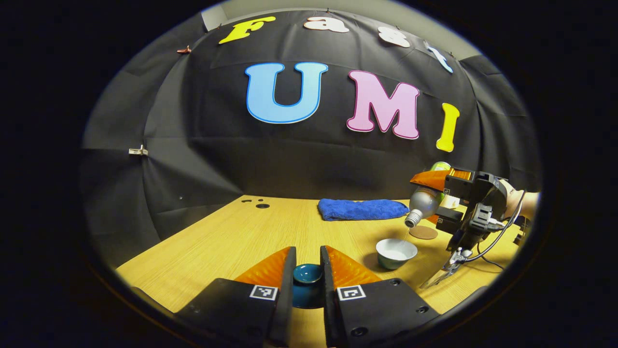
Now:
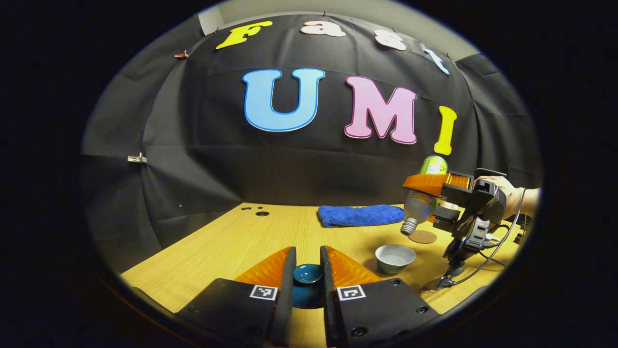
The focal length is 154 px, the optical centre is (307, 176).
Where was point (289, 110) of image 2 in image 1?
[291, 102]
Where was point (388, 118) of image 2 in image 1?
[391, 112]
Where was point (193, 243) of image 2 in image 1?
[192, 234]
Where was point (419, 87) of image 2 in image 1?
[422, 84]
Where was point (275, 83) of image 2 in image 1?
[278, 76]
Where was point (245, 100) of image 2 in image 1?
[247, 92]
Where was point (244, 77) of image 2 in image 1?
[247, 70]
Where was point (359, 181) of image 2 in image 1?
[361, 175]
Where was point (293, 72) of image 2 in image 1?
[296, 66]
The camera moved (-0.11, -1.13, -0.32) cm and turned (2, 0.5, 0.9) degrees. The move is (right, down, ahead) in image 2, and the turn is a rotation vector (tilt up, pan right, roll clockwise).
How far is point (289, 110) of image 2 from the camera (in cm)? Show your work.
Match in image 1: (291, 102)
Lens distortion: too large to triangulate
Estimated depth ≈ 54.8 cm
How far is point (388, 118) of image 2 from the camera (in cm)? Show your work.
Match in image 1: (391, 112)
Lens distortion: too large to triangulate
Estimated depth ≈ 56.7 cm
